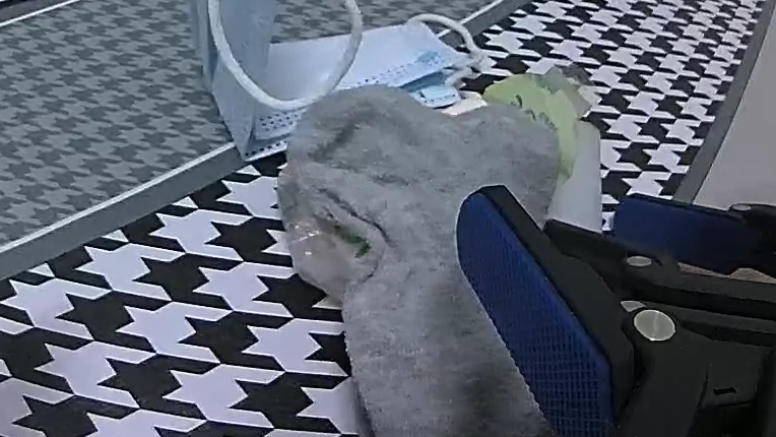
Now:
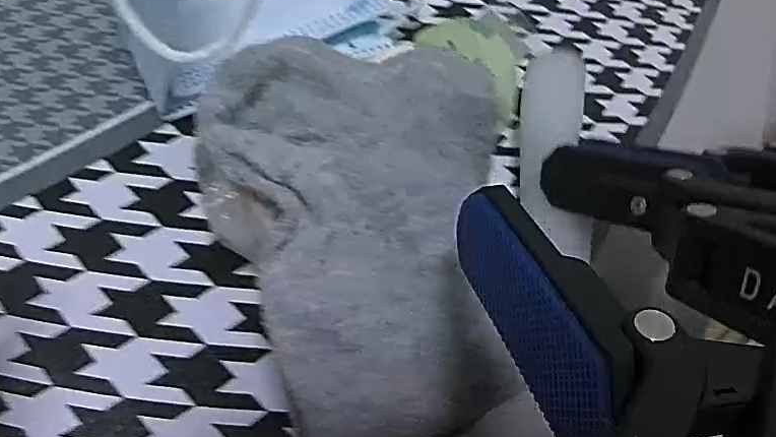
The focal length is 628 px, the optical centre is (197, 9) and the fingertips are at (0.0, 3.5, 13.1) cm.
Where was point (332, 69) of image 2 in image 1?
[413, 118]
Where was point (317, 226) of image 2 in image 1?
[399, 261]
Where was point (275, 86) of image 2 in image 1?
[365, 129]
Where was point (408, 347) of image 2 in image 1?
[472, 374]
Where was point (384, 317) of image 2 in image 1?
[451, 347]
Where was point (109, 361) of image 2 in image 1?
[194, 386]
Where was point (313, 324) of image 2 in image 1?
[392, 352]
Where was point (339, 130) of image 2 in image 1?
[419, 175]
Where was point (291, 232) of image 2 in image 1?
[375, 266]
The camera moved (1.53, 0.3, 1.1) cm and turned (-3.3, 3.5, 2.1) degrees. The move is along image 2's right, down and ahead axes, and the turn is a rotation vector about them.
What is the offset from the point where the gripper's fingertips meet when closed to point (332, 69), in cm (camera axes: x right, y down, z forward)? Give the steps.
Match in image 1: (413, 118)
Lens distortion: too large to triangulate
Depth by eye: about 15.9 cm
Right of the camera = (x - centre x) * depth / focal length = (332 - 197) * 15.9 / 628 = 3.4 cm
Down from the camera = (y - centre y) * depth / focal length = (69 - 9) * 15.9 / 628 = 1.5 cm
From the fingertips = (right, down, depth) - fingertips = (3.4, 1.5, 15.9) - (0.0, 3.5, 13.1) = (3.4, -2.0, 2.8) cm
Would the fingertips close on that exact spot? no
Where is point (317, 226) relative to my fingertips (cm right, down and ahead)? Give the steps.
Match in image 1: (399, 261)
Lens distortion: too large to triangulate
Depth by eye: about 13.0 cm
Right of the camera: about 2.6 cm
Down from the camera: about 4.7 cm
From the fingertips = (right, down, depth) - fingertips = (2.6, 4.7, 13.0) - (0.0, 3.5, 13.1) = (2.6, 1.2, -0.1) cm
Would the fingertips close on that exact spot? maybe
